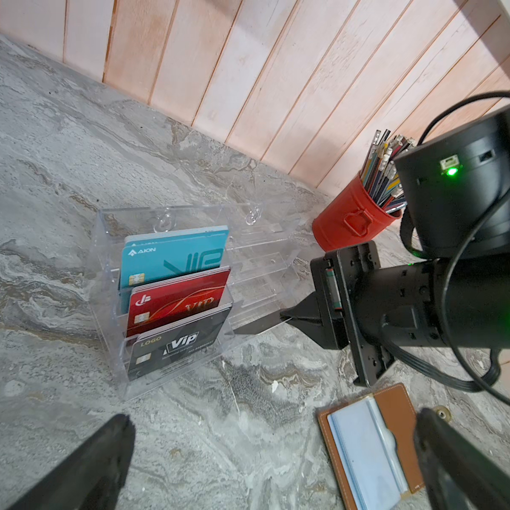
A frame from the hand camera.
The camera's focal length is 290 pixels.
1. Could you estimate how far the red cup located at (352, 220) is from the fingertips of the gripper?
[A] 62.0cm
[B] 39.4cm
B
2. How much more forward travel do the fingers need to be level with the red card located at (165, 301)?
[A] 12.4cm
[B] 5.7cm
A
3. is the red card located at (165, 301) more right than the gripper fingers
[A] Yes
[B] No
B
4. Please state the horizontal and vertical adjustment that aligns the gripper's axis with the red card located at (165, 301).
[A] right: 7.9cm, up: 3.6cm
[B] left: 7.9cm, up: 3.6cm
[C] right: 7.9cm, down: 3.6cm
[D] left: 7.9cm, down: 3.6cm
D
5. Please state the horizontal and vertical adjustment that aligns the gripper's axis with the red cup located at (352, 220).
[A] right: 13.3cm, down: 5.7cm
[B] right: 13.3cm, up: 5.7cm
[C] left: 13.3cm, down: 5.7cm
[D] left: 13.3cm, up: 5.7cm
A
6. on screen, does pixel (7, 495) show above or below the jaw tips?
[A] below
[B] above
A
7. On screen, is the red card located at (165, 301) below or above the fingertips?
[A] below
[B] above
B
